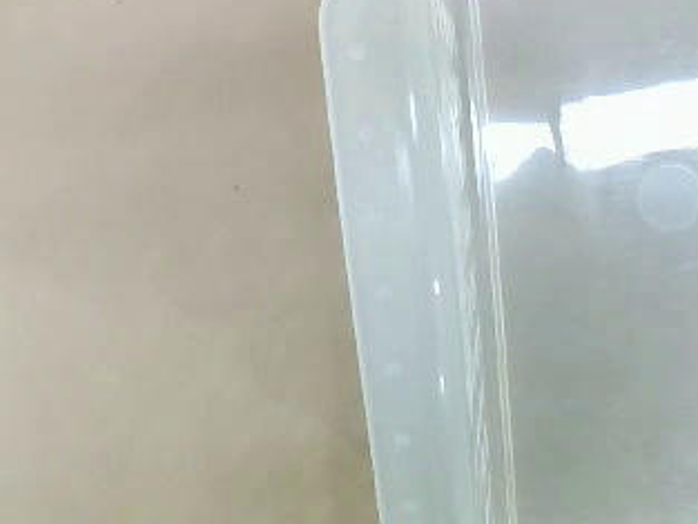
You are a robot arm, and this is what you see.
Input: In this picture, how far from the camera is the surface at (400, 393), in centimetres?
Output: around 9.9 cm
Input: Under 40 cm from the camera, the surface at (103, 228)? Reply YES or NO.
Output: YES
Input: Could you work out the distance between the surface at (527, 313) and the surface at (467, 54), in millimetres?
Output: around 59 mm
